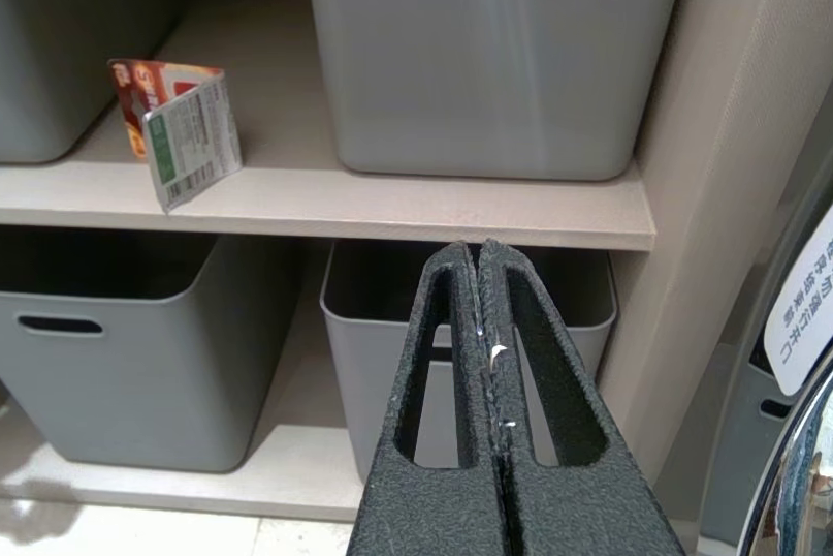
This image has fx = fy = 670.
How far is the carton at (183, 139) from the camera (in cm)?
50.7
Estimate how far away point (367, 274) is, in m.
0.735
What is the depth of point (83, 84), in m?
0.558
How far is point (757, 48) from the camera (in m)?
0.335
